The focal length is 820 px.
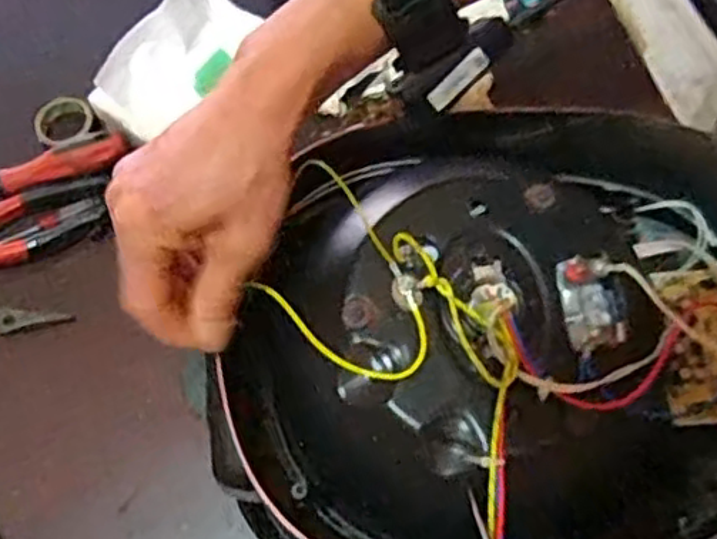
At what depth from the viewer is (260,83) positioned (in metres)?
0.387

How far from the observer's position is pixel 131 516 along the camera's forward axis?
1.901 feet

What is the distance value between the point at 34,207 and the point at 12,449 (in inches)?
7.23

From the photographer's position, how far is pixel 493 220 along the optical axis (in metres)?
0.432

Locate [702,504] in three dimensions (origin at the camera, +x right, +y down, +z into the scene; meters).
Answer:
(0.214, 0.145, 0.516)

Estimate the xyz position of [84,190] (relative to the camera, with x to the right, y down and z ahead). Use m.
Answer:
(-0.216, -0.063, 0.653)

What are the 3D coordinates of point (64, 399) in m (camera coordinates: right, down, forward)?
(-0.222, 0.097, 0.640)

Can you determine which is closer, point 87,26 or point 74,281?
point 74,281

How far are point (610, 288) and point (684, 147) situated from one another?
0.181 m

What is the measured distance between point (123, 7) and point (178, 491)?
1.581ft

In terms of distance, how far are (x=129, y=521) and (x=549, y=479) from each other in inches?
11.15

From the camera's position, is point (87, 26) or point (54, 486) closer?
point (54, 486)

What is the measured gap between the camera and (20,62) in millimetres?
799

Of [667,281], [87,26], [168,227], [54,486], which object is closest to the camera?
[168,227]

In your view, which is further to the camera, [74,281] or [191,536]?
[74,281]

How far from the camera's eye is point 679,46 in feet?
4.622

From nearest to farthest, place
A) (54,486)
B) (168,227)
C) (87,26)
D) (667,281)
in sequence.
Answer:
(168,227) < (667,281) < (54,486) < (87,26)

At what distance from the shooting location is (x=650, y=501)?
522mm

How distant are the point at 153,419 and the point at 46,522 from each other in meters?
0.098

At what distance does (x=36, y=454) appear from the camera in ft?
2.070

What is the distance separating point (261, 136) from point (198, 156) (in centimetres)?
3.1

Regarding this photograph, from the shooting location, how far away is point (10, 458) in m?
0.635

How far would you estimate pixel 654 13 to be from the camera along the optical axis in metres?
1.434
